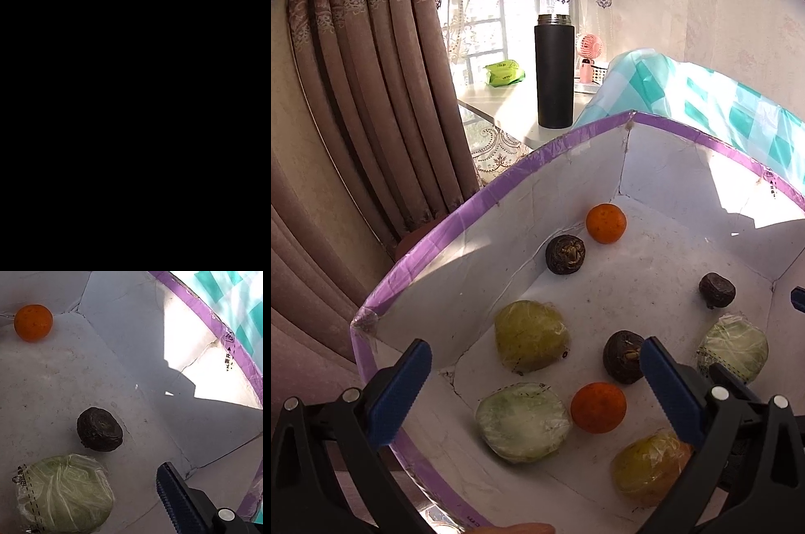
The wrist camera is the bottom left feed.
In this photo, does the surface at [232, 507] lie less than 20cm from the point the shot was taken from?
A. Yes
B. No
A
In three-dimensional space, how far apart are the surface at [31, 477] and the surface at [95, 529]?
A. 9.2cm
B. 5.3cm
B
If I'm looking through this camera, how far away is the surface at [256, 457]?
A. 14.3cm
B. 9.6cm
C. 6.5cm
A
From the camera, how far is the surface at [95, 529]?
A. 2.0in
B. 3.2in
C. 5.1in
C
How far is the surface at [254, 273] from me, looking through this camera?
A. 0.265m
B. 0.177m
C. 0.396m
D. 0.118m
C
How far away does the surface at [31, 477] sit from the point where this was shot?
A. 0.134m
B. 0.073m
A
